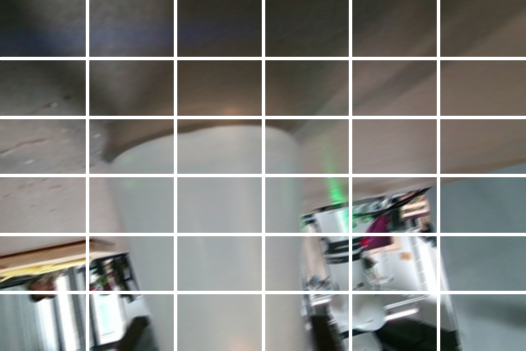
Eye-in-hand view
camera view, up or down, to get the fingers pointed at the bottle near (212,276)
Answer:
For pointing at the bottle near (212,276), the required shift in the wrist image is up.
